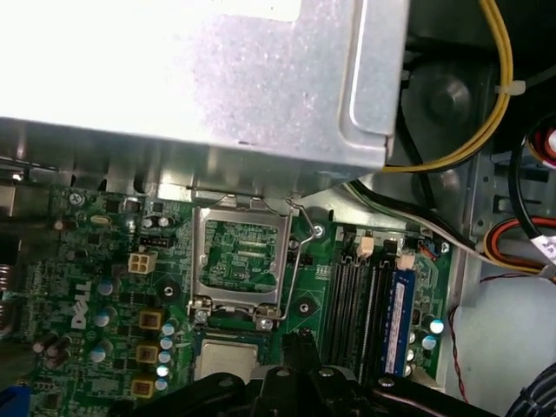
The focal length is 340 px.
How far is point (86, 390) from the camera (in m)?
0.187
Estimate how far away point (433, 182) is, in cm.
20.7
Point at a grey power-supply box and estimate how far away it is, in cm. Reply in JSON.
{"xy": [218, 77], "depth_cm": 4.9}
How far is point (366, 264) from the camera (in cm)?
18.7
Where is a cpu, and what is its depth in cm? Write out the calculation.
Location: (227, 360)
Edge pixels: (196, 358), (257, 362)
Size in the image = sqrt((257 - 196)^2 + (362 - 358)^2) = 61 px
True size ≈ 3.3 cm
Distance from the camera = focal length * true size / size in the image = 340 * 3.3 / 61 = 18.4 cm
